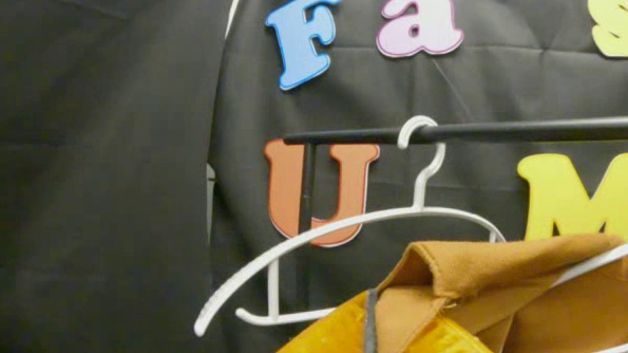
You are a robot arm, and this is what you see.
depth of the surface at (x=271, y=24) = 89.5 cm
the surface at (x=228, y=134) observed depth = 91.7 cm
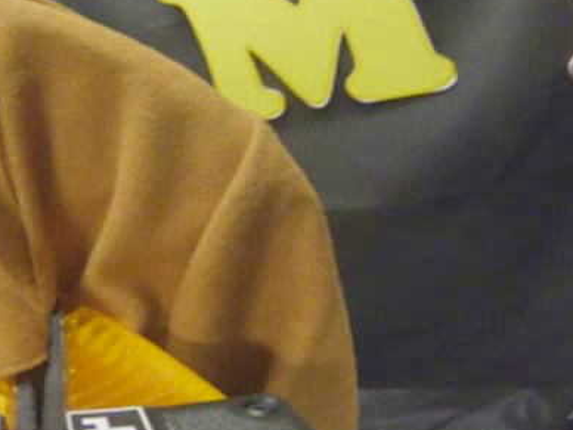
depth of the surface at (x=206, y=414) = 8.2 cm
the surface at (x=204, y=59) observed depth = 54.9 cm
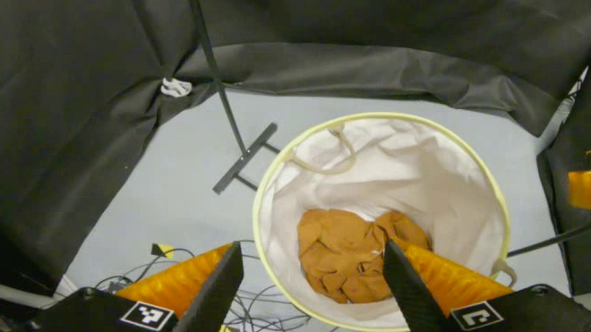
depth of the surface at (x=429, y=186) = 48.2 cm
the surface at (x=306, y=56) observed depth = 80.3 cm
